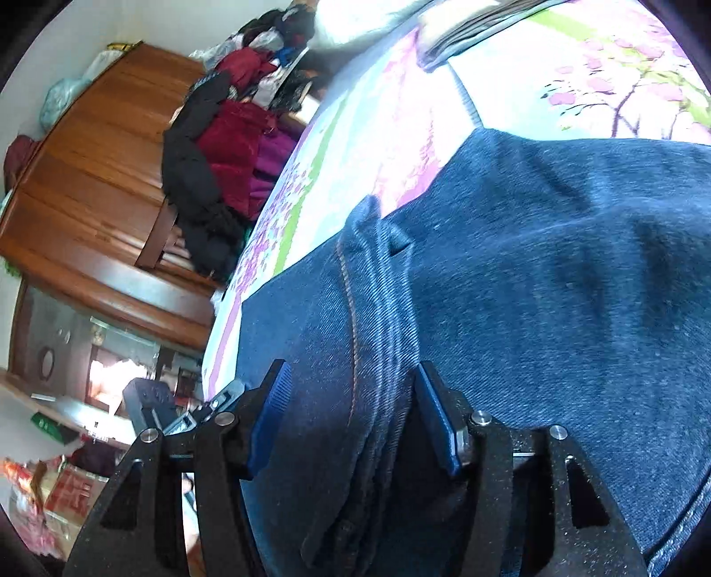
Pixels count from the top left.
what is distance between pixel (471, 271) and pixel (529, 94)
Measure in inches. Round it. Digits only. 6
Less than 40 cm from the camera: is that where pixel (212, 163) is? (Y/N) N
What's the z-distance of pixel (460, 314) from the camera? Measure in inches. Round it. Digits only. 5
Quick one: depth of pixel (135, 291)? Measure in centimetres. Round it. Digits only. 113
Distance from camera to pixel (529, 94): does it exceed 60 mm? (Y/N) Y
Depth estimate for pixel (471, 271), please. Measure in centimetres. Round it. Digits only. 12
